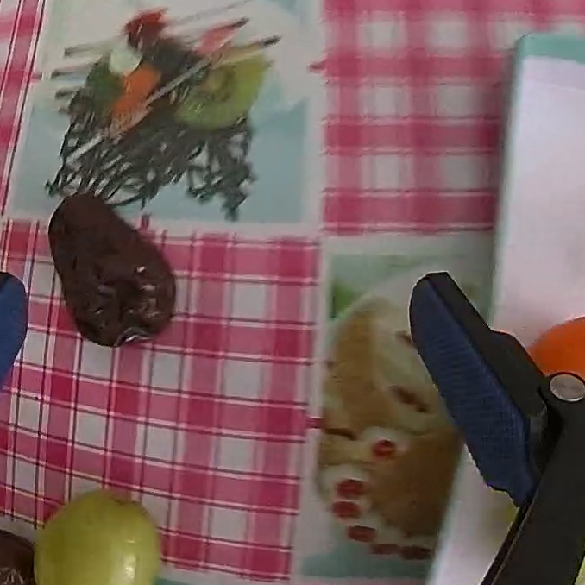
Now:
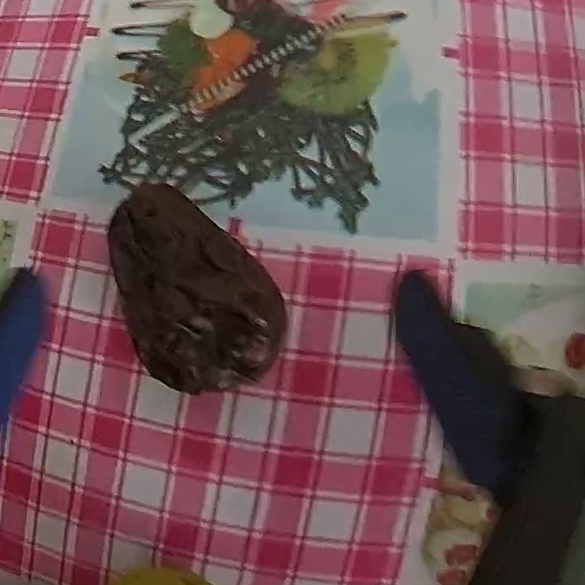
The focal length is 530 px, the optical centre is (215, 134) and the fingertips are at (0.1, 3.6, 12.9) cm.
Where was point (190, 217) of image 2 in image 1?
[101, 214]
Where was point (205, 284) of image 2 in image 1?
[108, 261]
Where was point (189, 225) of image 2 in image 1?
[100, 220]
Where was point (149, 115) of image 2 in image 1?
[81, 139]
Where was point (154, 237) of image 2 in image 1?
[75, 230]
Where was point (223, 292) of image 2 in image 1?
[121, 266]
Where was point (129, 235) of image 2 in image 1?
[62, 232]
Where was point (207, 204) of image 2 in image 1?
[123, 206]
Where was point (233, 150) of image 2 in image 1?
[142, 162]
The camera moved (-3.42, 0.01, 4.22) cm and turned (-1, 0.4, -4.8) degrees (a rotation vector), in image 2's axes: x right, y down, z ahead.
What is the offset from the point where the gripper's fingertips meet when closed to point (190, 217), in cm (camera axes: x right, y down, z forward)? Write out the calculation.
Match in image 1: (101, 214)
Lens distortion: small
Corrected for the turn = (101, 214) rotated by (1, -0.4, 4.8) degrees = (91, 195)
Parallax in x = 91 - 190 = -99 px
Pixels from centre = 91 - 215 = -124 px
Depth = (focal length * move right - pixels from centre * move ahead) / parallax = (530 * (-3.42) - (-124) * 4.22) / (-99) = (-1812.6 - (-523.28)) / (-99) = -1289.32 / (-99) = 13.0 cm
Right of the camera = (x - centre x) * depth / focal length = (190 - 215) * 13.0 / 530 = -0.6 cm
Down from the camera = (y - centre y) * depth / focal length = (217 - 134) * 13.0 / 530 = 2.0 cm
Offset = (right, down, depth) - fingertips = (-0.6, 2.0, 13.0) - (0.1, 3.6, 12.9) = (-0.7, -1.6, 0.1) cm
Would the fingertips close on that exact spot? maybe
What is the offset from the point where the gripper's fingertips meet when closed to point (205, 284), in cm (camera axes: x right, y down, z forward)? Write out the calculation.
Match in image 1: (108, 261)
Lens distortion: small
Corrected for the turn = (108, 261) rotated by (1, -0.4, 4.8) degrees = (95, 242)
Parallax in x = 95 - 205 = -110 px
Pixels from centre = 95 - 215 = -120 px
Depth = (focal length * move right - pixels from centre * move ahead) / parallax = (530 * (-3.42) - (-120) * 4.22) / (-110) = (-1812.6 - (-506.4)) / (-110) = -1306.2 / (-110) = 11.9 cm
Right of the camera = (x - centre x) * depth / focal length = (205 - 215) * 11.9 / 530 = -0.2 cm
Down from the camera = (y - centre y) * depth / focal length = (284 - 134) * 11.9 / 530 = 3.4 cm
Offset = (right, down, depth) - fingertips = (-0.2, 3.4, 11.9) - (0.1, 3.6, 12.9) = (-0.3, -0.2, -1.0) cm
Would the fingertips close on that exact spot? yes
